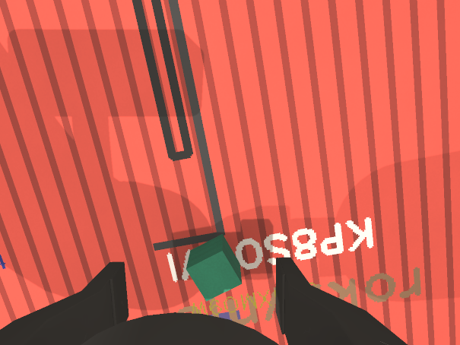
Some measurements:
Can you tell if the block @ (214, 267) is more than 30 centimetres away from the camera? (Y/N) N.
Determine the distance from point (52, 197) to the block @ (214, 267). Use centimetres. 8.1 centimetres.
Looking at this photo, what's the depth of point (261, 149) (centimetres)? 13.7 centimetres.
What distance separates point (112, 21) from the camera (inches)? 4.9 inches.
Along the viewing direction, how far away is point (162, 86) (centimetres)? 13.1 centimetres.
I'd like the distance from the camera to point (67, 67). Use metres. 0.129 metres.
